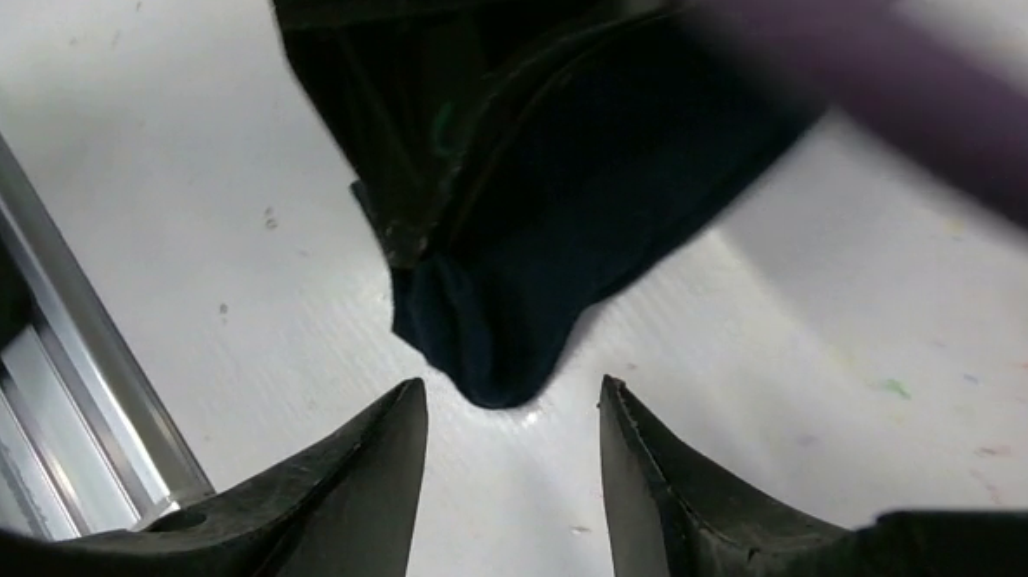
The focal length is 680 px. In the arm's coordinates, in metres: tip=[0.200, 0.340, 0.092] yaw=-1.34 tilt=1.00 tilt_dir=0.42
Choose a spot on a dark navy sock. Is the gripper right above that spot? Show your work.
Dark navy sock: pixel (645, 136)
Spot straight below the gripper: (589, 391)
Error right in the image ≈ 0.022 m
Error up in the image ≈ 0.083 m
Image right, in the arm's axes = (cos(yaw), sin(yaw)) = (cos(-1.34), sin(-1.34)) = (0.229, -0.973)
Image up, in the arm's axes = (-sin(yaw), cos(yaw)) = (0.973, 0.229)
Move = error right × image right + error up × image up = 0.022 × (0.229, -0.973) + 0.083 × (0.973, 0.229) = (0.086, -0.002) m
New position = tip + move = (0.200, 0.340) + (0.086, -0.002) = (0.286, 0.338) m
Length of the move = √(0.086² + (-0.002)²) = 0.086 m
Lined up (within 0.02 m)? 0.086 ≥ 0.02, so no
